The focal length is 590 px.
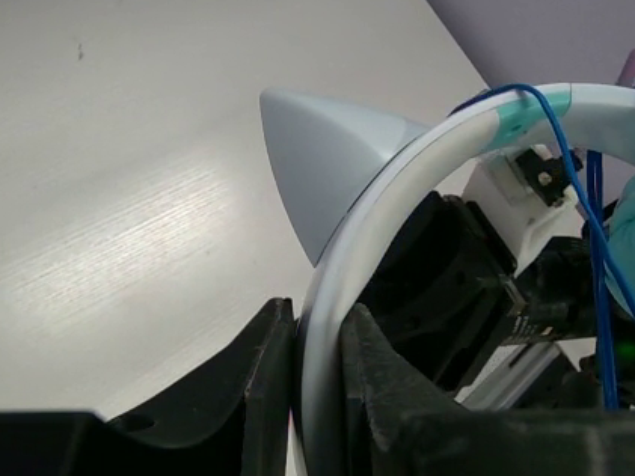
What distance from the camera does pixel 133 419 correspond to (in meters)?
0.077

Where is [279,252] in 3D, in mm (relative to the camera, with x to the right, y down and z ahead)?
(-37, 14, 595)

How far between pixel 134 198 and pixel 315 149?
434mm

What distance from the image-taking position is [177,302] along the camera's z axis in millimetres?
541

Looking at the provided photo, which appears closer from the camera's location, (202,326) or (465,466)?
(465,466)

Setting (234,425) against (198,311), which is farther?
(198,311)

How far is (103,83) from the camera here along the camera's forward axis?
0.585 meters

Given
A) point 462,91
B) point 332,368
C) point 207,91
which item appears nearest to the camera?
point 332,368

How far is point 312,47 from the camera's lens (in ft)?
2.296

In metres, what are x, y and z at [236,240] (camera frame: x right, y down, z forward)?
(-0.079, 0.002, 0.582)

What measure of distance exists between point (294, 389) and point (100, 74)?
0.542m

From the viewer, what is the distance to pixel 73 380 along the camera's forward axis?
0.489 meters

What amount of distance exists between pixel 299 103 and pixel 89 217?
0.419 m

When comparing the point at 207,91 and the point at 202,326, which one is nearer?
the point at 202,326

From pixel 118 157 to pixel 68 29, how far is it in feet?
0.471

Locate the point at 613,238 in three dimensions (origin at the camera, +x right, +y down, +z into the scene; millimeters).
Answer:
(93, 0, 180)

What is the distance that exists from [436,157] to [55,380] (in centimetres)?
43.9

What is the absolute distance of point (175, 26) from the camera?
0.638 meters

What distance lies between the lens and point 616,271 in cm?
18.0

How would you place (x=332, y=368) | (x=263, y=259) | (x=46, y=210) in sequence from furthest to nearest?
(x=263, y=259) > (x=46, y=210) > (x=332, y=368)

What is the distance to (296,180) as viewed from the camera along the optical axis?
0.531ft

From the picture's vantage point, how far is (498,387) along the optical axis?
1.977ft

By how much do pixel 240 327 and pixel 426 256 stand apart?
29.8cm
